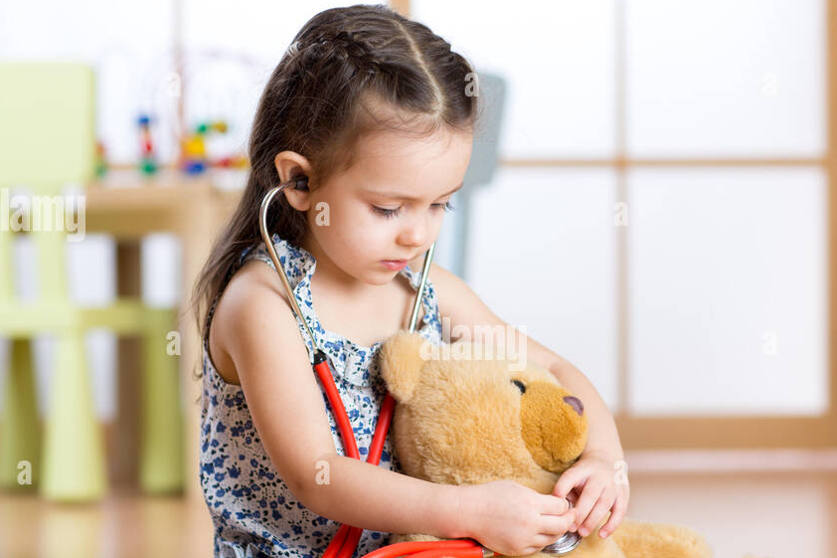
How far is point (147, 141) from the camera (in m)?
2.965
